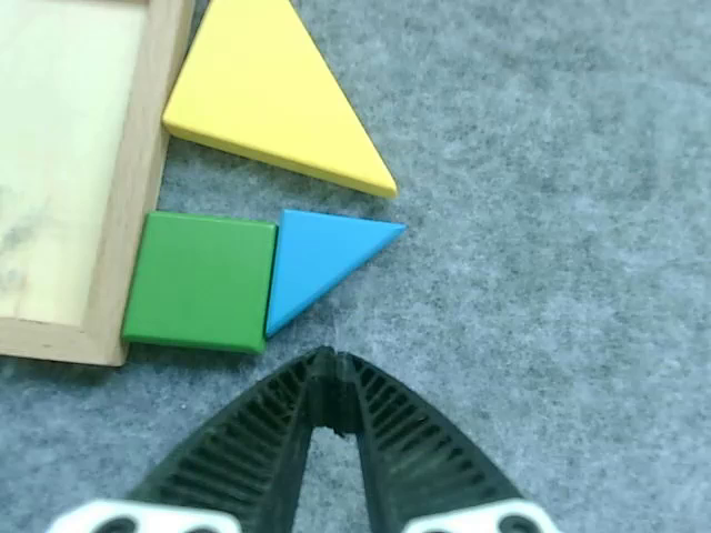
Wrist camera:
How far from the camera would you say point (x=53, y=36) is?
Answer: 0.151 m
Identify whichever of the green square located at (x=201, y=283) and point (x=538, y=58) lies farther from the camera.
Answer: point (x=538, y=58)
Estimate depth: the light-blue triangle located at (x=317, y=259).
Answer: 0.136 m
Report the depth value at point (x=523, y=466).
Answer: 0.137 m
